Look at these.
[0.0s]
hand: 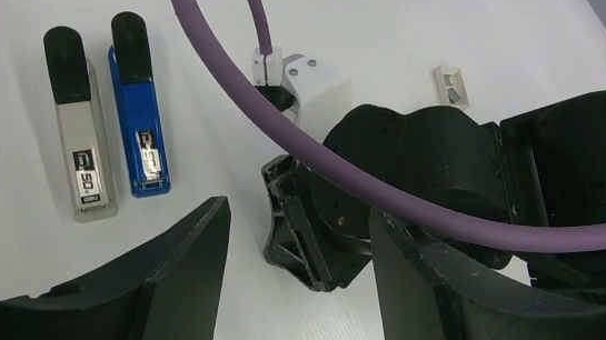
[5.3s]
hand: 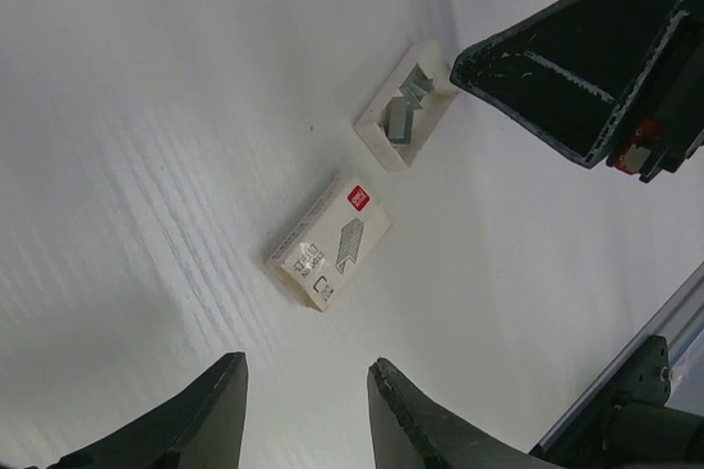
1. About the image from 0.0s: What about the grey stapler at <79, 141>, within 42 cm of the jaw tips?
Yes
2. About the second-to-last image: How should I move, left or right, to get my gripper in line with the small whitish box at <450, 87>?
right
